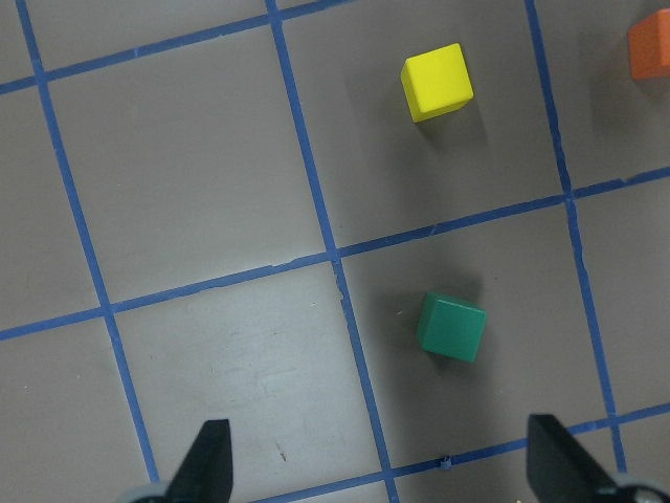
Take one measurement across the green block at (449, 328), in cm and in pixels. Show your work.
True span: about 5.4 cm
Edge pixels: (442, 356), (458, 299)
Span in the image = sqrt((458 - 442)^2 + (356 - 299)^2) = 59 px
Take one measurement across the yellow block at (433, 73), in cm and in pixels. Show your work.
True span: about 5.6 cm
Edge pixels: (427, 52), (446, 113)
Span in the image = sqrt((446 - 427)^2 + (113 - 52)^2) = 64 px
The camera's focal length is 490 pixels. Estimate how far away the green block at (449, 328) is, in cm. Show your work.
Distance = focal length * true span / span in the image = 490 * 5.4 / 59 = 44.8 cm
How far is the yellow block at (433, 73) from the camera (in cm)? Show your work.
Distance = focal length * true span / span in the image = 490 * 5.6 / 64 = 42.9 cm
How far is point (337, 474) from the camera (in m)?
0.520
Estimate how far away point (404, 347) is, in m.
0.504
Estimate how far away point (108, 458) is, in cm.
52.2
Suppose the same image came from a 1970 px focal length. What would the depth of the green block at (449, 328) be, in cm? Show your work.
Distance = focal length * true span / span in the image = 1970 * 5.4 / 59 = 180.3 cm
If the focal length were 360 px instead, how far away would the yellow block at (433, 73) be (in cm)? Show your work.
Distance = focal length * true span / span in the image = 360 * 5.6 / 64 = 31.5 cm
